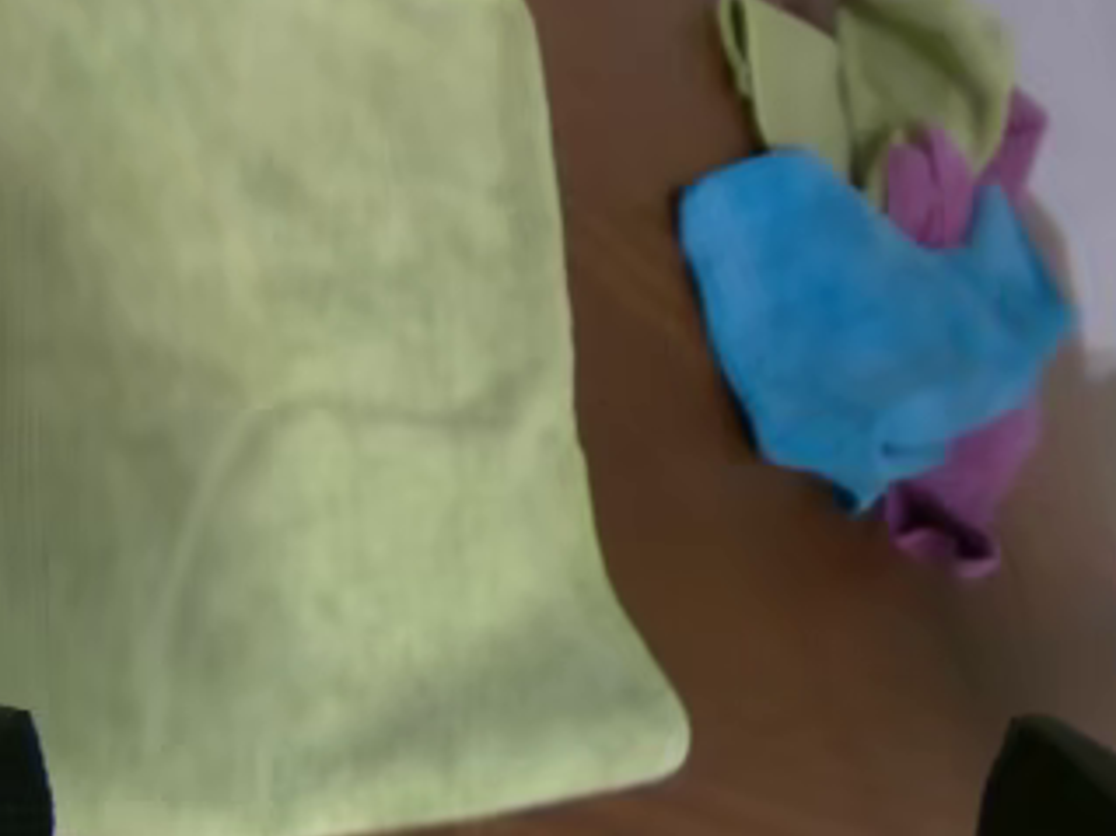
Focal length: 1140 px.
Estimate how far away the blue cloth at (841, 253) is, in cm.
53.1
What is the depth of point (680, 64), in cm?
51.0
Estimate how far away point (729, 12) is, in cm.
54.8
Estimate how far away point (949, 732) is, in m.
0.581
